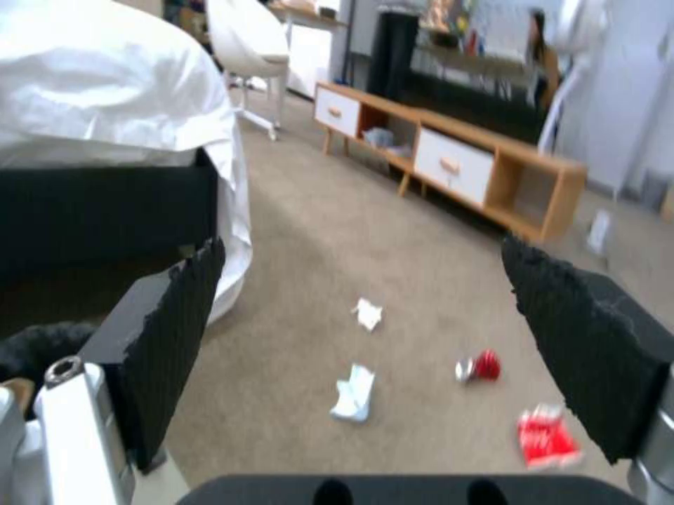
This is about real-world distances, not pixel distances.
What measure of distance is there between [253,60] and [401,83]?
1043mm

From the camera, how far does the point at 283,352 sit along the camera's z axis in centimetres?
89.5

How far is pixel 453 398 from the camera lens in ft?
2.900

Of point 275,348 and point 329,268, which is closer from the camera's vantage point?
point 275,348

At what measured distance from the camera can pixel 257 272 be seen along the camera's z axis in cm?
116.3

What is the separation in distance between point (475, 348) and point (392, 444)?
0.458 meters

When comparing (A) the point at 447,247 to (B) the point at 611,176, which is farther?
(B) the point at 611,176

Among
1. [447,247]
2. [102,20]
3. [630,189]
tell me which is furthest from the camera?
[630,189]

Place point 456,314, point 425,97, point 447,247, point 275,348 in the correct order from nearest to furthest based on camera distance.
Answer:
point 275,348 → point 456,314 → point 447,247 → point 425,97

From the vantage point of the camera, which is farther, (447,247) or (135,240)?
(447,247)

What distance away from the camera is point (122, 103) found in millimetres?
633

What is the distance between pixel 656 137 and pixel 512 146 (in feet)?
9.868

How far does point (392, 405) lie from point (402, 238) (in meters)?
0.876

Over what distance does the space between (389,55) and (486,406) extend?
2154mm

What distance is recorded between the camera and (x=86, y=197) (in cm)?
66.2

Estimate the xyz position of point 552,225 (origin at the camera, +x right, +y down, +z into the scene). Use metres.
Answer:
(0.945, -0.091, 1.494)

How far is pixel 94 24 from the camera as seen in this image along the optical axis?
1.949 ft

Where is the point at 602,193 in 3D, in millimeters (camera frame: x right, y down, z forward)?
(2744, -460, 3517)

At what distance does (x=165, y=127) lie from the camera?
0.707 m

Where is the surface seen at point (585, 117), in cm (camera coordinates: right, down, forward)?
(265.3, -109.3, 364.2)

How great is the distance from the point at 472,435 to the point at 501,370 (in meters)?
0.271

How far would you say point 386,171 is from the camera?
2524 millimetres

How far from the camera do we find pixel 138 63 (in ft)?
2.125
